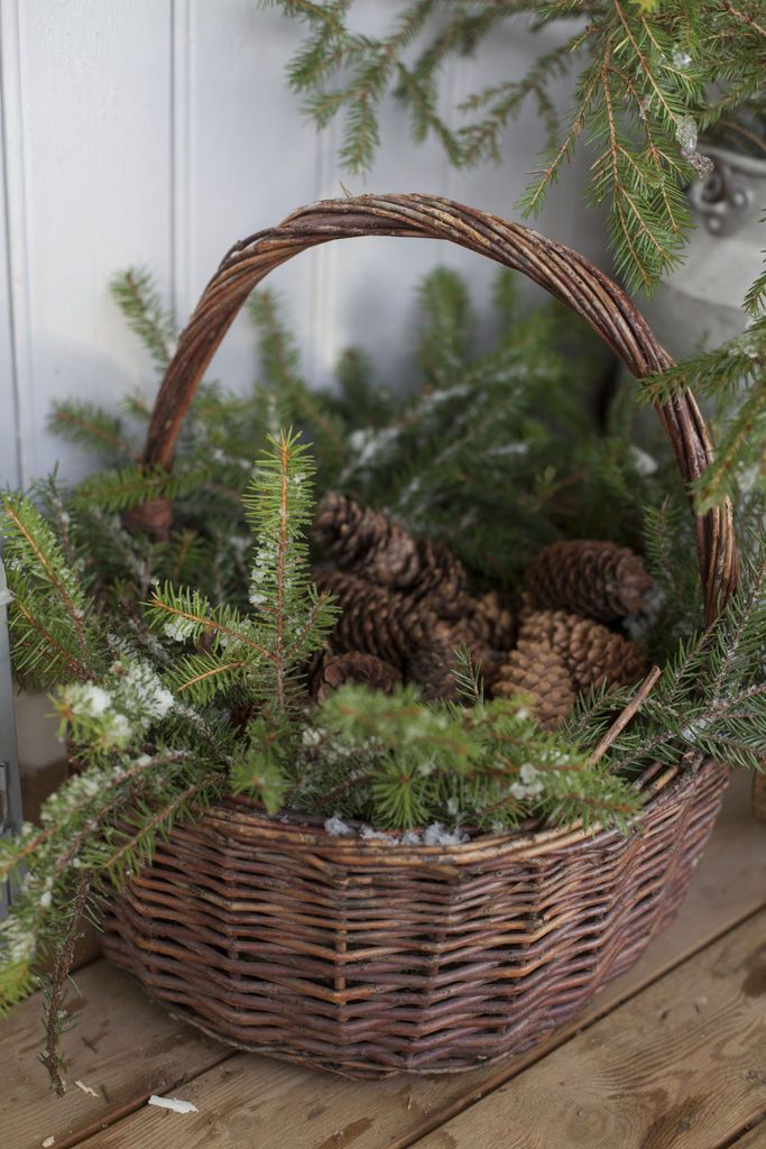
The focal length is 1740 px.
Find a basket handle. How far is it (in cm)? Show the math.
Location: (480, 240)
Endpoints: (213, 277), (691, 396)
Size in the image = sqrt((691 - 213)**2 + (396 - 277)**2) = 493 px
Real size ~ 24.7 cm
Distance = focal length * real size / size in the image = 1740 * 24.7 / 493 = 87.2 cm
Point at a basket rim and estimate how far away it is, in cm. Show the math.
Location: (472, 851)
Endpoints: (183, 832), (725, 768)
Size in the image = sqrt((725 - 183)**2 + (832 - 768)**2) = 546 px
Real size ~ 25.8 cm
Distance = focal length * real size / size in the image = 1740 * 25.8 / 546 = 82.2 cm
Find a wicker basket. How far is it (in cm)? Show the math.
Location: (415, 906)
Endpoints: (380, 1071), (470, 209)
Size in the image = sqrt((470 - 380)**2 + (1071 - 209)**2) = 867 px
Real size ~ 43.1 cm
Distance = focal length * real size / size in the image = 1740 * 43.1 / 867 = 86.5 cm
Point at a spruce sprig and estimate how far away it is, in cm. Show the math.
Location: (271, 596)
Endpoints: (204, 705), (303, 444)
Size in the image = sqrt((303 - 204)**2 + (705 - 444)**2) = 279 px
Real size ~ 13.4 cm
Distance = focal length * real size / size in the image = 1740 * 13.4 / 279 = 83.6 cm
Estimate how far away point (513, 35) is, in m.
1.19
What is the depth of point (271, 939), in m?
0.85
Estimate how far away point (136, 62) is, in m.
1.01
